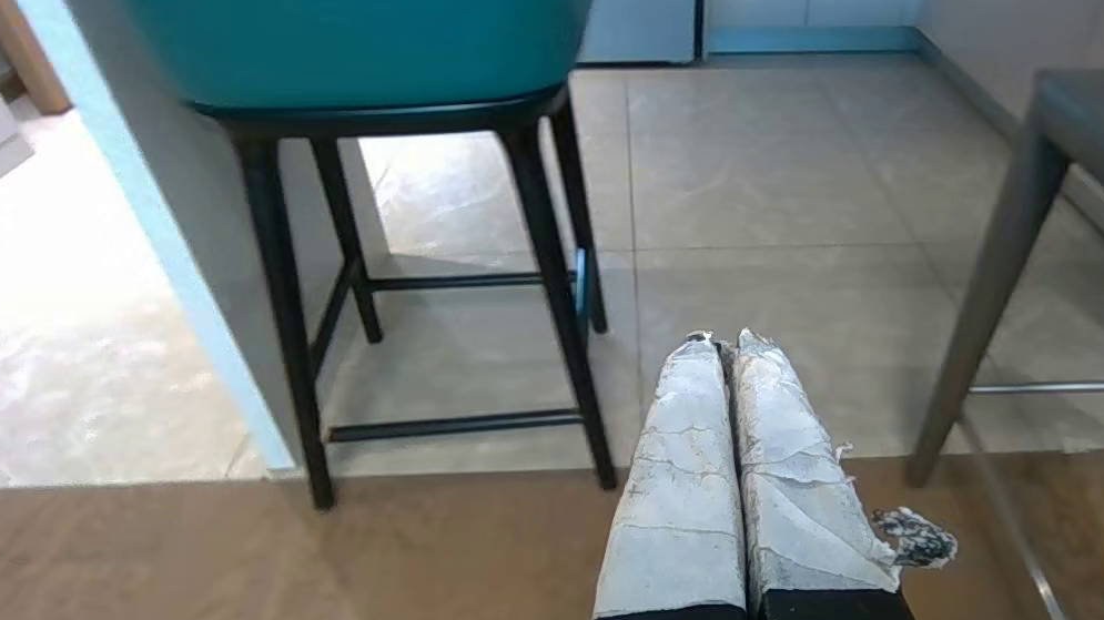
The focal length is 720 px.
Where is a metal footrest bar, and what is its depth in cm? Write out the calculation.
Location: (560, 416)
Edge pixels: (327, 435), (580, 415)
Span in the image = √((580 - 327)² + (435 - 415)²) = 254 px
Actual span ≈ 32.0 cm
Depth = focal length · actual span / span in the image = 720 · 32.0 / 254 = 90.7 cm
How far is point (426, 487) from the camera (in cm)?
100.6
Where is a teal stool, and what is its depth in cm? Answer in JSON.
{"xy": [318, 67], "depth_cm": 59.4}
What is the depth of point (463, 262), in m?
1.429
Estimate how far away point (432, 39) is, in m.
0.587
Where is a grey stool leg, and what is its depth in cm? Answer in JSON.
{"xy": [1039, 161], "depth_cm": 68.0}
